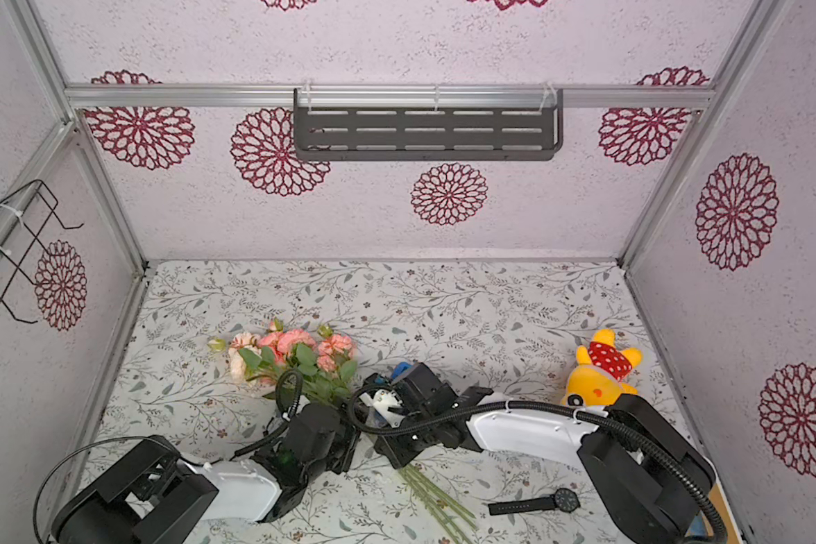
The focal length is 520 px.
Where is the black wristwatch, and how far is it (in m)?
(565, 499), 0.872 m
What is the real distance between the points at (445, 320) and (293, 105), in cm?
53.9
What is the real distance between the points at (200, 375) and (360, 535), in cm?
44.3
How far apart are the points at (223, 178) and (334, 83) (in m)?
0.32
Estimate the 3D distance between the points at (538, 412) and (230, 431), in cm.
59.4
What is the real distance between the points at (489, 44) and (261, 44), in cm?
39.5
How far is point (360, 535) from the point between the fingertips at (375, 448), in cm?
14.3
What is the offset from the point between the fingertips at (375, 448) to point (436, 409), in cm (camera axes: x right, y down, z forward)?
8.3, -10.3, -17.6
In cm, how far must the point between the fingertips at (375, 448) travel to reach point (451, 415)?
26.8
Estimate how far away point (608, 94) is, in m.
0.93
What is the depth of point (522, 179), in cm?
111.7
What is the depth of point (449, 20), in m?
0.86
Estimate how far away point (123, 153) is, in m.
1.05
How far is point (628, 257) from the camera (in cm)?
125.7
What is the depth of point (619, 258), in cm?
126.8
